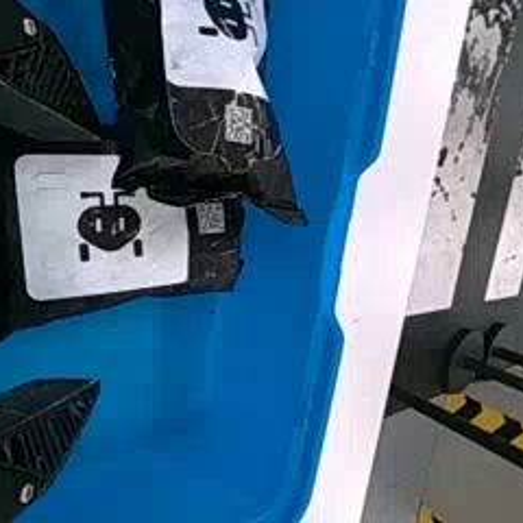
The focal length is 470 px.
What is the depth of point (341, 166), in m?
0.22
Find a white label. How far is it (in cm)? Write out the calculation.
Location: (116, 262)
Edges: (22, 229), (183, 212)
Size in pixels = sqrt((183 - 22)^2 + (229 - 212)^2) = 162 px
Real size: about 6.7 cm
Distance from the camera = focal length * real size / size in pixels = 470 * 6.7 / 162 = 19.4 cm
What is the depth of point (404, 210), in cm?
37.2
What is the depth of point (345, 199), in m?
0.22
